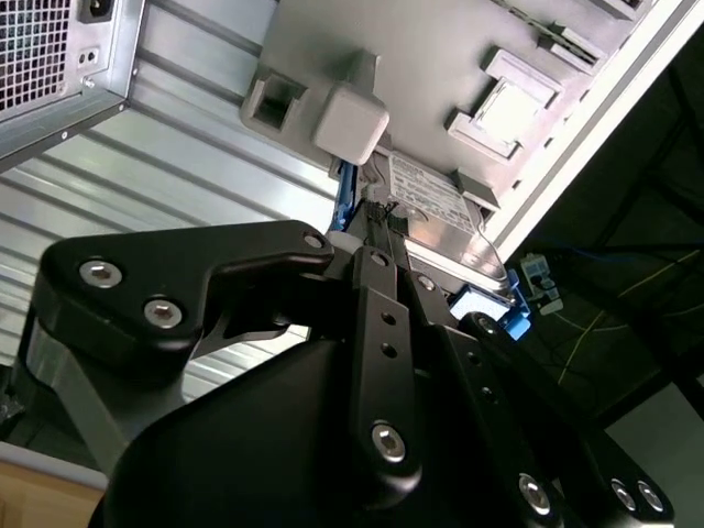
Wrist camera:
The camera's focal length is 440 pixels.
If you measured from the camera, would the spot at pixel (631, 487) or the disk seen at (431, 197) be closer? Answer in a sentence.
It looks like the spot at pixel (631, 487) is nearer.
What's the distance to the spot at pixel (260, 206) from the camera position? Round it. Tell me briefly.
0.38 metres.
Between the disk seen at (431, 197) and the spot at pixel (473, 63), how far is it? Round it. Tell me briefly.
Roughly 0.10 metres in a straight line.
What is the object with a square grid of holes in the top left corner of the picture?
It is a metal computer power supply with a vent grille.
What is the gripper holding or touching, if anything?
A hard drive with blue side pieces
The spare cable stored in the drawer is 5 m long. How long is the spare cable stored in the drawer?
The spare cable is 5 m long.
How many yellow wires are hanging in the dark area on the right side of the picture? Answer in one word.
One
